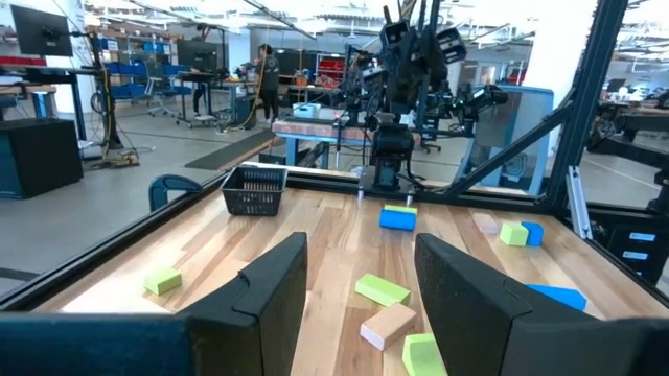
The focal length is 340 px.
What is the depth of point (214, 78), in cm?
440.0
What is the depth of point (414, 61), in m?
0.568
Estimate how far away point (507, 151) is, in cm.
71.3
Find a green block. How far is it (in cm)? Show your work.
Location: (382, 289)
Endpoints: (356, 281), (408, 303)
Span in the image = √((408 − 356)² + (303 − 281)²) = 56 px
Actual span ≈ 6.8 cm
Distance from the camera = focal length × actual span ÷ span in the image = 340 × 6.8 ÷ 56 = 41.3 cm
